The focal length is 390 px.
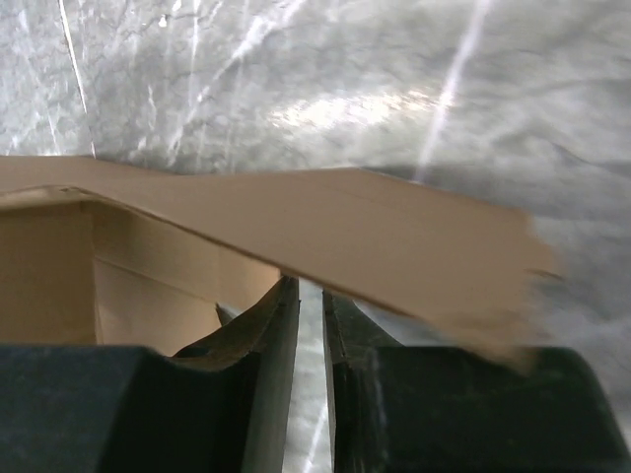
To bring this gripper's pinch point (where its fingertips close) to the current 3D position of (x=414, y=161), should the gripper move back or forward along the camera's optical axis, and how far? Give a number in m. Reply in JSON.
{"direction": "back", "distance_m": 0.022}

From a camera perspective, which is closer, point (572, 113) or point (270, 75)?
point (572, 113)

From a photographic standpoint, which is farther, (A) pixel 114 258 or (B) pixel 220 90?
(A) pixel 114 258

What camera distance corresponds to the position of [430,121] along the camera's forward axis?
0.398 feet

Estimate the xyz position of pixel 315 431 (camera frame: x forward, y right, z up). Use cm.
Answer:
(17.9, -0.3, -9.1)

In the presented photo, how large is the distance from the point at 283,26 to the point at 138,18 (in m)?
0.077

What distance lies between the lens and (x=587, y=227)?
108 mm

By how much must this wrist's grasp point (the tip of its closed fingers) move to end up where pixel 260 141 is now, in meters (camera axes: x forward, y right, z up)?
(0.005, -0.019, 0.055)

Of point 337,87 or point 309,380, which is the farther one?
point 309,380

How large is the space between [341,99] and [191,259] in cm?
11.0

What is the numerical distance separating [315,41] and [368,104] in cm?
2.9

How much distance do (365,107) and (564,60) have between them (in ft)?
0.189

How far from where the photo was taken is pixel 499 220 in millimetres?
113

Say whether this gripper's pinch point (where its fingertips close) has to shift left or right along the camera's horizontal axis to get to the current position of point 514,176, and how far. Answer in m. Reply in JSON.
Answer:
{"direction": "right", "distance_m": 0.062}

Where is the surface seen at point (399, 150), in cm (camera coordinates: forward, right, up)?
(12.8, 2.5, 2.8)

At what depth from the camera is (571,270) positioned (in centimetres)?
11.3

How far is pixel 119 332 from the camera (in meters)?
0.244

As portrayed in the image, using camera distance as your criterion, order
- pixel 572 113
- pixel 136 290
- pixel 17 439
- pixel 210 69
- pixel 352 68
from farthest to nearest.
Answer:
pixel 136 290 → pixel 210 69 → pixel 352 68 → pixel 572 113 → pixel 17 439

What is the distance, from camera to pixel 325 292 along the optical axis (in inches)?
4.76

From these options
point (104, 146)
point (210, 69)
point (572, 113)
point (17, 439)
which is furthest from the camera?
point (104, 146)

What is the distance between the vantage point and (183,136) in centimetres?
17.3

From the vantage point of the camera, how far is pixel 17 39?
0.216 m

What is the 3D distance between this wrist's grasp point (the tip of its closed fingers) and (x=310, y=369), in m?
0.047

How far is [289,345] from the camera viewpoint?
11.7cm

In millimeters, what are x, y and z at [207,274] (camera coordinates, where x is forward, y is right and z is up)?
(190, -56, -20)

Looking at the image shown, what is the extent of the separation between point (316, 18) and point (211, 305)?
13.8 centimetres

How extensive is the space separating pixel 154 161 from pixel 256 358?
5.78 inches
